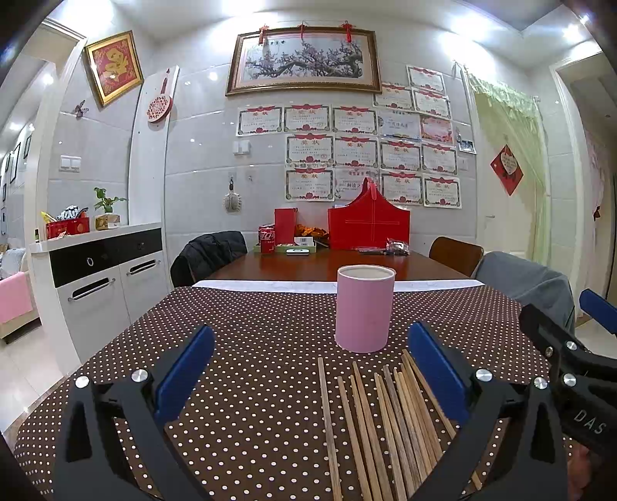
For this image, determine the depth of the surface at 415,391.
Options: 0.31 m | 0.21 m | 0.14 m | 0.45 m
0.21 m
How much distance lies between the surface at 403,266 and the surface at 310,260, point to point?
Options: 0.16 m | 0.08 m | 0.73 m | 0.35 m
0.35 m
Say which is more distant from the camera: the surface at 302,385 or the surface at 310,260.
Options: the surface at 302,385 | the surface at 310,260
the surface at 310,260
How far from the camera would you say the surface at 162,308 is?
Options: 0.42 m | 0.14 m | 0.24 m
0.42 m
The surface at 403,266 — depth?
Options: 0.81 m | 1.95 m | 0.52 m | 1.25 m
0.81 m
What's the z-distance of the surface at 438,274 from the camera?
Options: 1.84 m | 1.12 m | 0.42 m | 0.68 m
0.68 m
